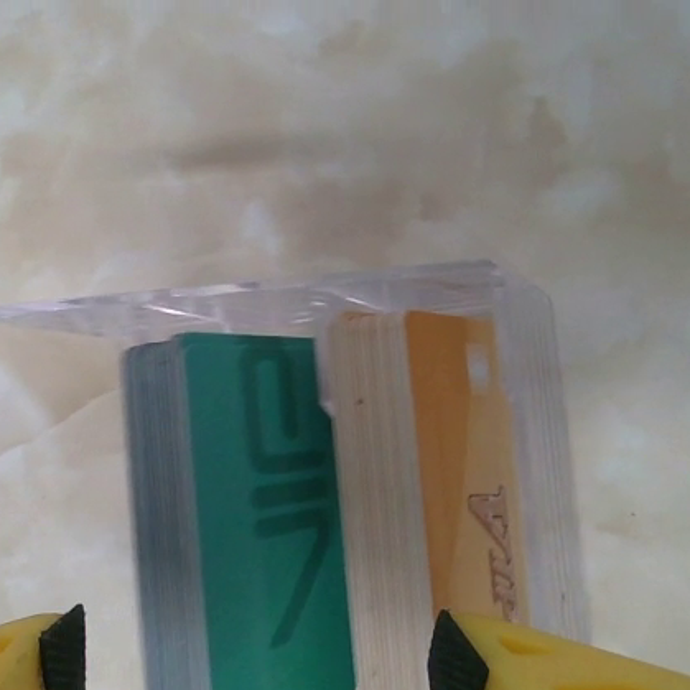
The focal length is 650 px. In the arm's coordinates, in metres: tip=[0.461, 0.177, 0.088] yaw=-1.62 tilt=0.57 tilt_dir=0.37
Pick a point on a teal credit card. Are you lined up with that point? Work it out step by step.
Teal credit card: pixel (261, 432)
Going straight down, the gripper lands at: (293, 602)
Error right in the picture ≈ -0.006 m
Error up in the picture ≈ 0.032 m
Picture right, in the arm's axes = (cos(yaw), sin(yaw)) = (cos(-1.62), sin(-1.62)) = (-0.049, -0.999)
Picture up, in the arm's axes = (-sin(yaw), cos(yaw)) = (0.999, -0.049)
Move = error right × picture right + error up × picture up = -0.006 × (-0.049, -0.999) + 0.032 × (0.999, -0.049) = (0.032, 0.004) m
Goal = tip + move = (0.461, 0.177) + (0.032, 0.004) = (0.493, 0.181) m
Distance to move = √(0.032² + 0.004²) = 0.032 m
Lined up (within 0.02 m)? 0.032 ≥ 0.02, so no
